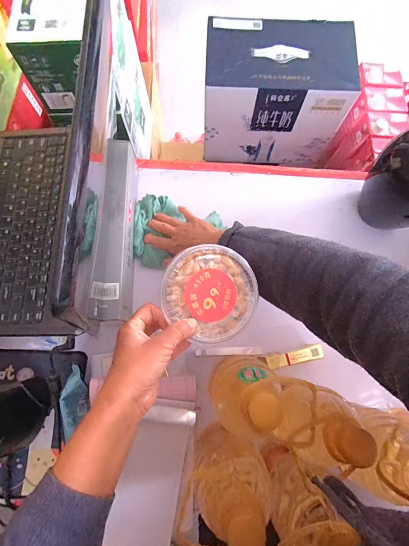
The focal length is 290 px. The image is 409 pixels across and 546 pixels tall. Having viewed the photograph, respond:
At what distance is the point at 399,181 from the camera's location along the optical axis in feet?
1.472

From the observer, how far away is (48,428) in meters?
0.453

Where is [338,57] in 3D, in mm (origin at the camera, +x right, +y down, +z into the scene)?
(236, -381, 517)

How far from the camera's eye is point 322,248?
0.306 metres

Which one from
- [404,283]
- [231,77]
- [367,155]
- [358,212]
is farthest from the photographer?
[367,155]

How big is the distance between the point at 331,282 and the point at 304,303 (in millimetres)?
44

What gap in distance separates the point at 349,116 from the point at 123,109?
525mm

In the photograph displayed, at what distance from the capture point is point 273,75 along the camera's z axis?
51.2cm

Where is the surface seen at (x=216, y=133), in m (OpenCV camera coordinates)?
(0.025, -0.296, 0.622)

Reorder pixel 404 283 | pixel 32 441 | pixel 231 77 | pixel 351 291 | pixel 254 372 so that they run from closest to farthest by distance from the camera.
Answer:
pixel 404 283
pixel 351 291
pixel 254 372
pixel 32 441
pixel 231 77

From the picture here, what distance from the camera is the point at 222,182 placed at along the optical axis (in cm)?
58.6

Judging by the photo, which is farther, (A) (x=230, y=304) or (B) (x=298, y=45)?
(B) (x=298, y=45)

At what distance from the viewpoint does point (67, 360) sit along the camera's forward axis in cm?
47.0

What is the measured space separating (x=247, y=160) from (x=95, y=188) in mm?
389

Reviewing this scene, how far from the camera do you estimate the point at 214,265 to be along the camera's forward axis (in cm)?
35.0

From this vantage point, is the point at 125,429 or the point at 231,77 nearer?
the point at 125,429

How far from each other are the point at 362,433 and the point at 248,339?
0.773 feet

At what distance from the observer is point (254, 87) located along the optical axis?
1.672ft

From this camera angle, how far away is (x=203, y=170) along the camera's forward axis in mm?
574

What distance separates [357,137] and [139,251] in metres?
0.544

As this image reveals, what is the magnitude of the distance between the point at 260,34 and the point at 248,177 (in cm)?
25.3

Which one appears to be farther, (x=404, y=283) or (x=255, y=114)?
(x=255, y=114)

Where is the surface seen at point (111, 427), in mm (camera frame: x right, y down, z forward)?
(-78, 129, 245)
